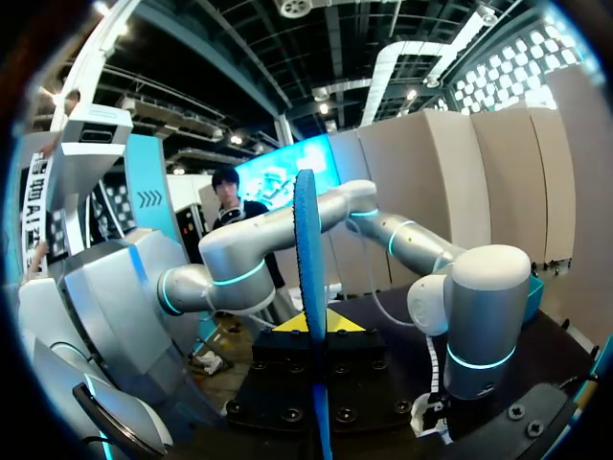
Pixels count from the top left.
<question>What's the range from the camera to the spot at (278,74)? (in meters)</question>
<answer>About 3.422 meters.</answer>
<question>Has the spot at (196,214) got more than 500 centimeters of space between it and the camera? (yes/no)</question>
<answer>no</answer>
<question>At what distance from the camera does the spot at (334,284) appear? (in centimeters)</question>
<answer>Somewhere near 227.3 centimeters.</answer>
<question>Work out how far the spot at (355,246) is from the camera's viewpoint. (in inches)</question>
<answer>82.7 inches from the camera.</answer>
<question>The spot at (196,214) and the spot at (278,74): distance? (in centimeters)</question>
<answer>I'd say 363.3 centimeters.</answer>
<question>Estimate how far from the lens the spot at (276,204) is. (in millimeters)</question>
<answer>Looks like 1854 millimeters.</answer>
